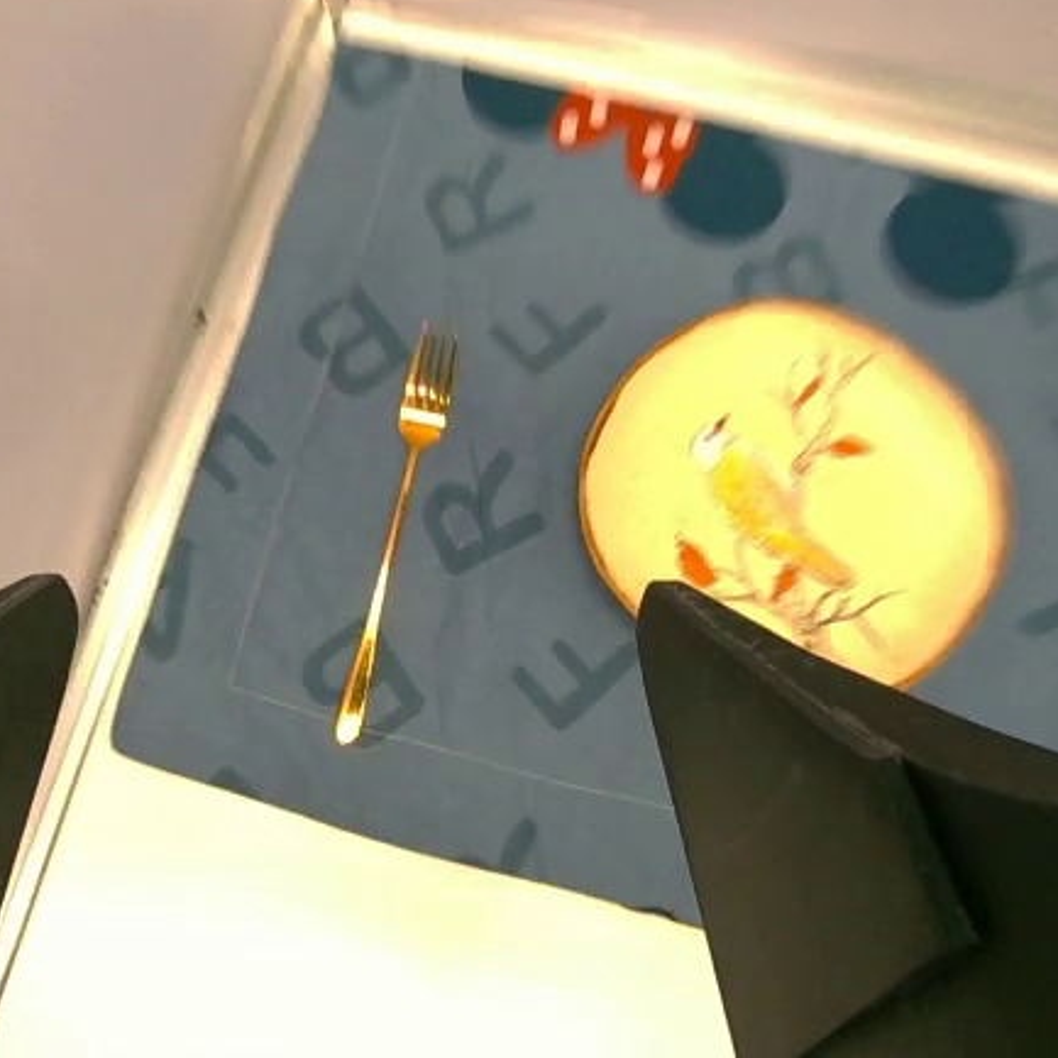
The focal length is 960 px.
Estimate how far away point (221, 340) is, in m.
0.530
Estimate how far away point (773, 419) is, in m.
0.483
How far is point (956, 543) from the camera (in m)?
0.454
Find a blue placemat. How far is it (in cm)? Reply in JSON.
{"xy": [441, 208], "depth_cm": 52.9}
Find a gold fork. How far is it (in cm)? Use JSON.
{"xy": [431, 379], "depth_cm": 50.3}
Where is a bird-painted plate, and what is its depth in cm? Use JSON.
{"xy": [783, 460], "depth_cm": 47.7}
